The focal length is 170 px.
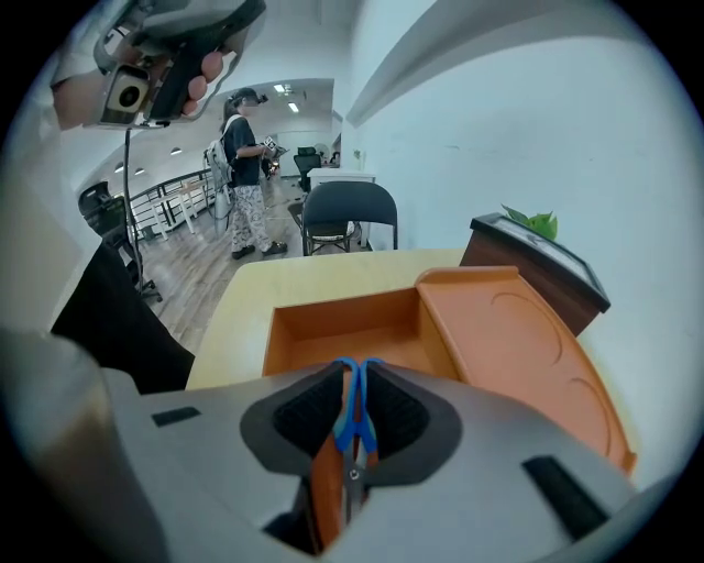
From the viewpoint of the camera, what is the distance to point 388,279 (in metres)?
0.271

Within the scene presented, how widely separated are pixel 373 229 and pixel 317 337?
1.630 meters

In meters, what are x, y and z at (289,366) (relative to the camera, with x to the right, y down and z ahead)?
(-0.065, 0.087, 0.151)

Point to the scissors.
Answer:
(353, 414)

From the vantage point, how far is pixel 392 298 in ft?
0.507

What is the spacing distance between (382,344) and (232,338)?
18.4 cm

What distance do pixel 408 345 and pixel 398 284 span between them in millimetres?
115

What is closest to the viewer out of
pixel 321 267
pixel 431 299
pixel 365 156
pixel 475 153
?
pixel 431 299

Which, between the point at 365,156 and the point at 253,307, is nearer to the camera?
the point at 253,307

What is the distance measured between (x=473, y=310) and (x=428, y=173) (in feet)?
2.581

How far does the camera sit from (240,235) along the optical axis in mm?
1556

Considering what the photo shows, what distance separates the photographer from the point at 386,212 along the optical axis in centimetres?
77.6

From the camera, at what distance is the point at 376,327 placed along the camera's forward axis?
0.183m

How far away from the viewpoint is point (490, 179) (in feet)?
1.190

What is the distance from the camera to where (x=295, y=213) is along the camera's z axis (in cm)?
100.6

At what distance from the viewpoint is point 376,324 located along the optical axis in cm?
17.9

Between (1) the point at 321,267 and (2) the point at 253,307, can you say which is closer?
(2) the point at 253,307

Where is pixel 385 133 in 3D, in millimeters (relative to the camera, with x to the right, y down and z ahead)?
(240, -1144, 1034)
